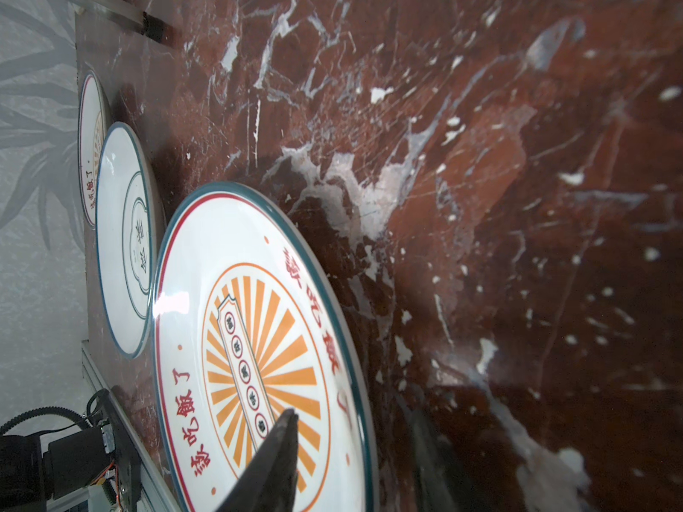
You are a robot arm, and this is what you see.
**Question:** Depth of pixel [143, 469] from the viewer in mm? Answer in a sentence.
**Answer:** The range from the camera to pixel [143, 469] is 342 mm.

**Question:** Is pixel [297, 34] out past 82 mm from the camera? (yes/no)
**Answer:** Yes.

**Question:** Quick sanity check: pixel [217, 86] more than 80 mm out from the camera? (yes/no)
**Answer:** Yes.

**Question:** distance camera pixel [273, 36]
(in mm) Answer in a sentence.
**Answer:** The distance between the lens and pixel [273, 36] is 146 mm.

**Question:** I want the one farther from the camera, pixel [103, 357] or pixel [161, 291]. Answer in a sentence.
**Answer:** Out of pixel [103, 357] and pixel [161, 291], the one further from the camera is pixel [103, 357].

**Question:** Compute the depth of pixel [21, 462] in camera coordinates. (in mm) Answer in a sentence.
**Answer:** The camera is separated from pixel [21, 462] by 324 mm.

